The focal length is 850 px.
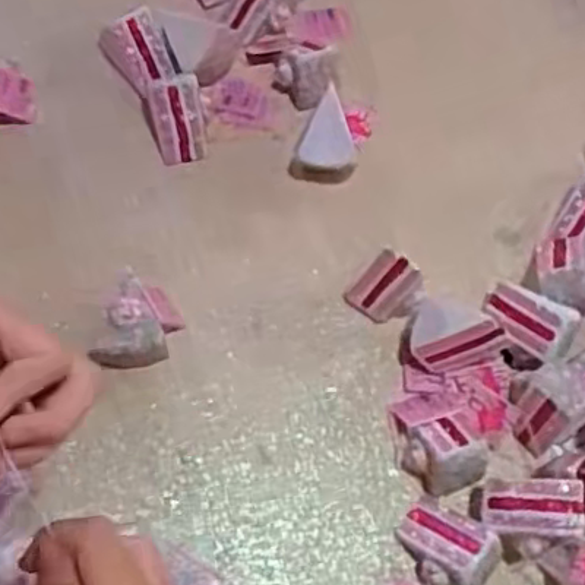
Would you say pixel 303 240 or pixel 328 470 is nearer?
pixel 328 470

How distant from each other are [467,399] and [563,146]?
0.325 m

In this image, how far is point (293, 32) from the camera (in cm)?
97.8

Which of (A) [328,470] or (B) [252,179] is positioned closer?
(A) [328,470]

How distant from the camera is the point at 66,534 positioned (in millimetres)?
350

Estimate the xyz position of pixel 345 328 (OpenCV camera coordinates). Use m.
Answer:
(0.054, 0.036, 0.850)

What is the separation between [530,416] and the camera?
31.31 inches

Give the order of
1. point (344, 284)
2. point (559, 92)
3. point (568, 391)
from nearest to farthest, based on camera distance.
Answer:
1. point (568, 391)
2. point (344, 284)
3. point (559, 92)

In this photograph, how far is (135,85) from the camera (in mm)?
913

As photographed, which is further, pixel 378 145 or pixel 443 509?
pixel 378 145

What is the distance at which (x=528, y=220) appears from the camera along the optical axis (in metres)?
0.906

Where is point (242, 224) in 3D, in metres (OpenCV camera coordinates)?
(-0.053, -0.071, 0.887)

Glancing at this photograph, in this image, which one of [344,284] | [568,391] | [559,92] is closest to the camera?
[568,391]

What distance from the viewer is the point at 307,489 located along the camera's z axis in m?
0.784

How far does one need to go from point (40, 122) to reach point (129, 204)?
13.7cm

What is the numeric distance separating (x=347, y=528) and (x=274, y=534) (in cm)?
6.7

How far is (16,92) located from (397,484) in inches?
21.58

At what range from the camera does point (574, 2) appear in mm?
1017

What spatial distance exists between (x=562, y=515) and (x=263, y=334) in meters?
0.322

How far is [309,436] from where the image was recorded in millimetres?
799

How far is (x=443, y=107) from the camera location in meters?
0.964

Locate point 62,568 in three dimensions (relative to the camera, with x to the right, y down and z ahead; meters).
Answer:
(-0.095, 0.113, 0.350)

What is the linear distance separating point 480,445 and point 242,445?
217 mm
